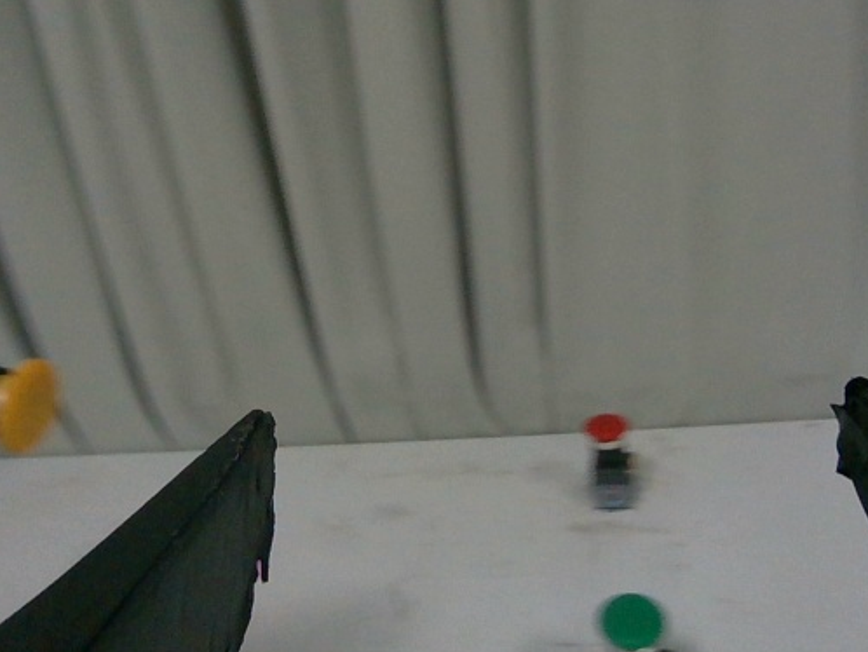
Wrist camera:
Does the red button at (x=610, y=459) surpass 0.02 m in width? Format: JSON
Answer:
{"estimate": true}
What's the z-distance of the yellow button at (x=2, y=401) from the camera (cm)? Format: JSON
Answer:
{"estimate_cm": 27.6}
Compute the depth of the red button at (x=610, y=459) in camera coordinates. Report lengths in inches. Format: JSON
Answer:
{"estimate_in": 22.8}
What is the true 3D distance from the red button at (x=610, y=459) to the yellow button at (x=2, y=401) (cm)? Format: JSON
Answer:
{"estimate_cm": 44.4}
